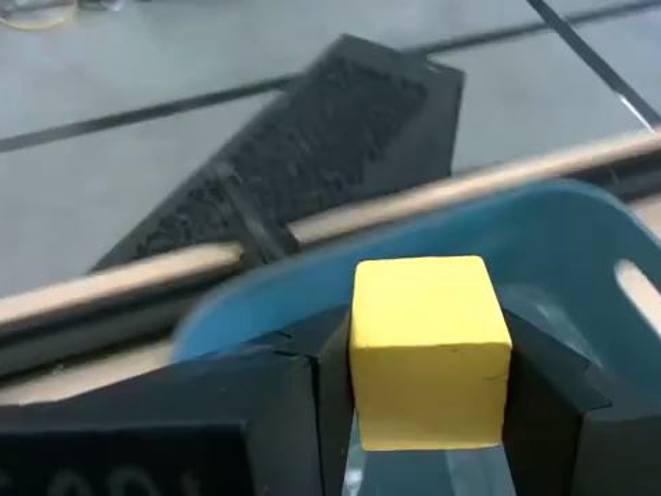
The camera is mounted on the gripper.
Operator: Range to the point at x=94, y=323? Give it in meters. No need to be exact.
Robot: 0.19 meters
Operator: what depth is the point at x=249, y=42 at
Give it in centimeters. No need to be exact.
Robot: 193 centimeters
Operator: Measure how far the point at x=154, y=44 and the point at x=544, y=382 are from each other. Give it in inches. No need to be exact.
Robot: 89 inches
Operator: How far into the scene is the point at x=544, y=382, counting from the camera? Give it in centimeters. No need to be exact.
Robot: 7 centimeters
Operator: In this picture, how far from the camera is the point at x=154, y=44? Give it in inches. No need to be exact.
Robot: 79 inches
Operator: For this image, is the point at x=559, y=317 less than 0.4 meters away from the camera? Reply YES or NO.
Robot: YES
